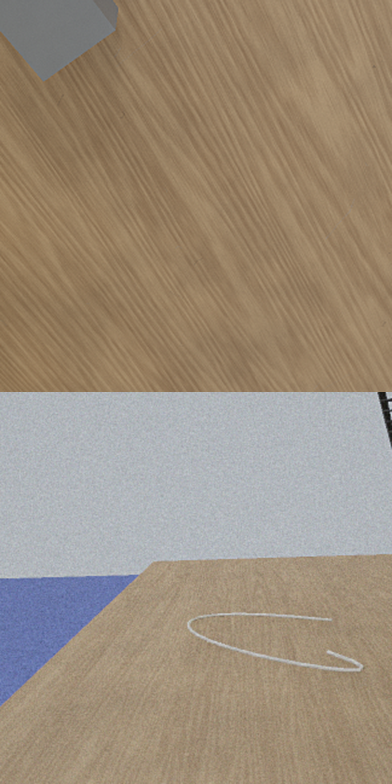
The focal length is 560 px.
(1) Give me the range from the camera to the point at (97,12).
Solution: Maybe 19.1 cm.
(2) Can you tell if the block at (54,11) is more than 40 cm away from the camera? (yes/no)
Solution: No.
(3) Distance of the point at (12,70) from the lens?
Solution: Roughly 23.3 cm from the viewpoint.
